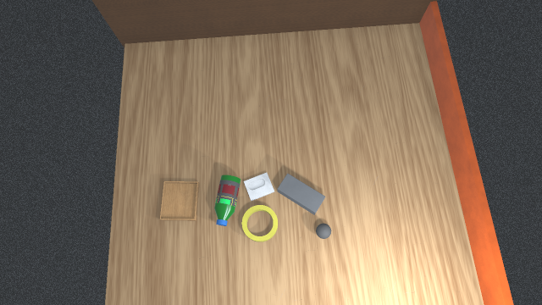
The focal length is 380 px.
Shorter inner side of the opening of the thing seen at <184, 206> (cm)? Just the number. 9.7
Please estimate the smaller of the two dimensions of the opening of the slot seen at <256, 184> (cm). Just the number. 2.5
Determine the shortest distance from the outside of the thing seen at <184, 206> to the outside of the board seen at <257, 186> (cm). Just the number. 13.3
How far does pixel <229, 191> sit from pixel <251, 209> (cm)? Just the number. 8.2
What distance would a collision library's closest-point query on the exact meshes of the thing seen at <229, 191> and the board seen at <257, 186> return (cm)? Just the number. 1.1
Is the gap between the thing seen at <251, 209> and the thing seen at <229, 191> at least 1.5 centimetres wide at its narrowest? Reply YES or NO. YES
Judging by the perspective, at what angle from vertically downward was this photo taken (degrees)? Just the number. 19
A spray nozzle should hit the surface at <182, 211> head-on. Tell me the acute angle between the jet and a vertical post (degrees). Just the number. 0
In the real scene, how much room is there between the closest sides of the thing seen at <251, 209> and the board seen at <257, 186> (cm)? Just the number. 2.1
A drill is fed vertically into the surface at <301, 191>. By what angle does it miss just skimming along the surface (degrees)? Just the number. 90
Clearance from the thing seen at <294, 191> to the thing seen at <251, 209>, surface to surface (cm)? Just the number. 5.5
